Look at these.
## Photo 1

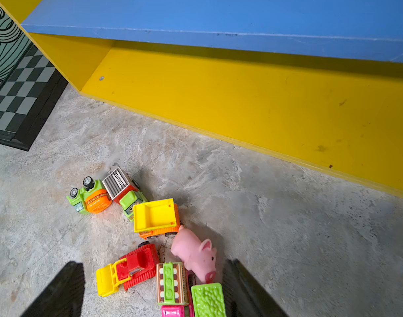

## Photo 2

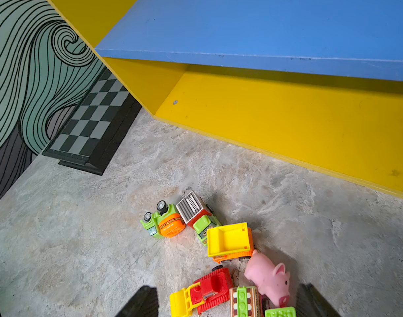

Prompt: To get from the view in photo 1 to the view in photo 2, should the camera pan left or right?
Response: Left.

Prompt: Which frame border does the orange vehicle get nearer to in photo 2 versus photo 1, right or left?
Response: Right.

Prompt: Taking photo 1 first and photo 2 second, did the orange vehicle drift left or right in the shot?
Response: Right.

